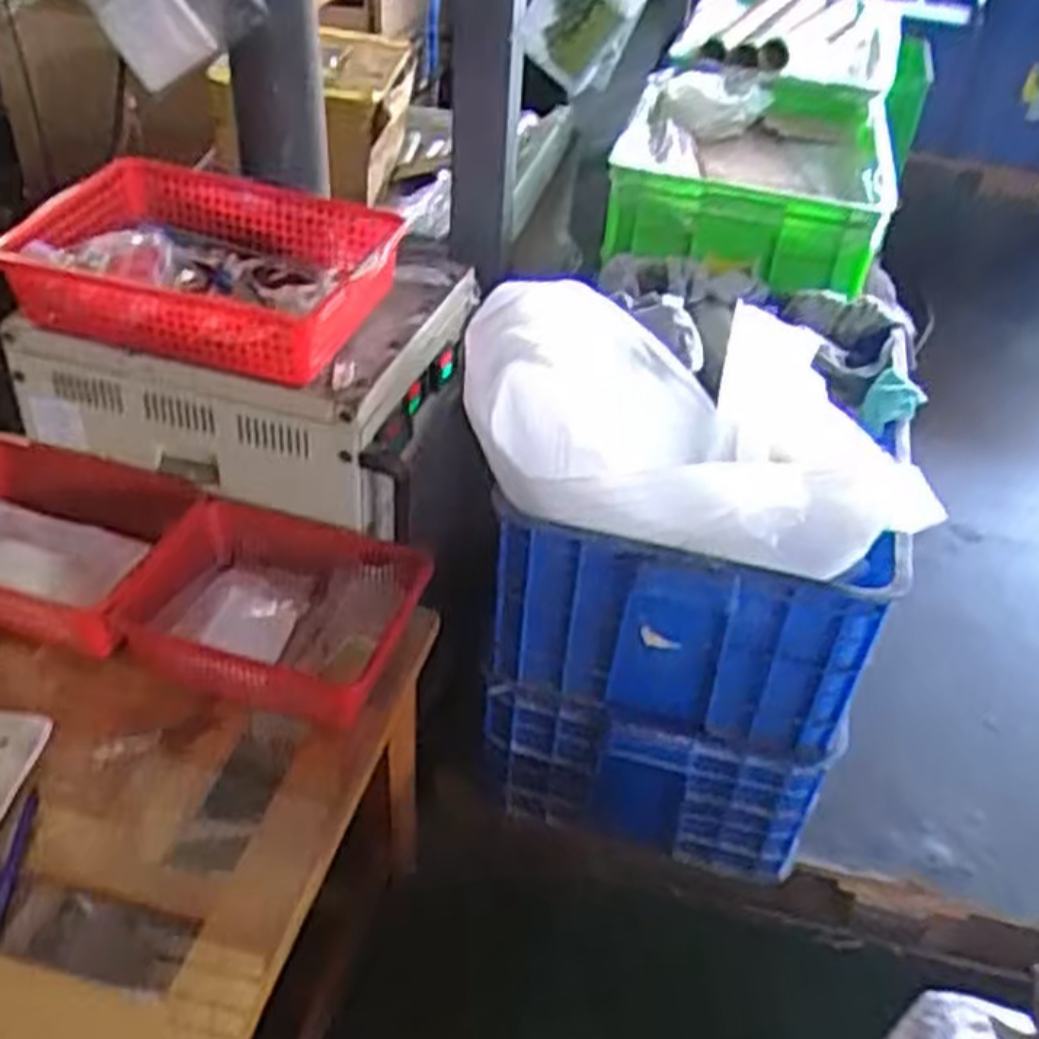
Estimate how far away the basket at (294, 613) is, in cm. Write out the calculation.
Edges: (133, 584), (392, 655)
True span ≈ 27.3 cm
Span in the image = √((392 - 133)² + (655 - 584)²) = 269 px
Focal length ≈ 1060 px
Depth = focal length × true span / span in the image = 1060 × 27.3 / 269 = 107.6 cm
